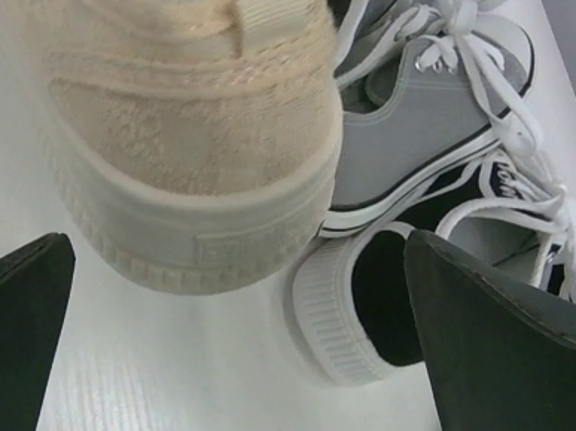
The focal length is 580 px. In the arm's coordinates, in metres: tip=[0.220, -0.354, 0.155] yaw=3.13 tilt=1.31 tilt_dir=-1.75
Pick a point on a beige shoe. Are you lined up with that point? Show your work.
Beige shoe: pixel (173, 64)
Spot straight below the gripper: (235, 248)
Gap right in the picture ≈ -0.035 m
Gap up in the picture ≈ 0.024 m
Picture right, in the arm's axes = (cos(yaw), sin(yaw)) = (cos(3.13), sin(3.13)) = (-1.000, 0.012)
Picture up, in the arm's axes = (-sin(yaw), cos(yaw)) = (-0.012, -1.000)
Move = gap right × picture right + gap up × picture up = -0.035 × (-1.000, 0.012) + 0.024 × (-0.012, -1.000) = (0.035, -0.024) m
Goal = tip + move = (0.220, -0.354) + (0.035, -0.024) = (0.255, -0.378) m
Distance to move = √(0.035² + (-0.024)²) = 0.042 m
Lined up (within 0.02 m)? 0.042 ≥ 0.02, so no
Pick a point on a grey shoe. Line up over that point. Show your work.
Grey shoe: pixel (435, 86)
Spot straight below the gripper: (235, 248)
Gap right in the picture ≈ 0.167 m
Gap up in the picture ≈ 0.132 m
Picture right, in the arm's axes = (cos(yaw), sin(yaw)) = (cos(3.13), sin(3.13)) = (-1.000, 0.012)
Picture up, in the arm's axes = (-sin(yaw), cos(yaw)) = (-0.012, -1.000)
Move = gap right × picture right + gap up × picture up = 0.167 × (-1.000, 0.012) + 0.132 × (-0.012, -1.000) = (-0.169, -0.130) m
Goal = tip + move = (0.220, -0.354) + (-0.169, -0.130) = (0.051, -0.484) m
Distance to move = √((-0.169)² + (-0.130)²) = 0.213 m
Already lined up (within 0.02 m)? 0.213 ≥ 0.02, so no
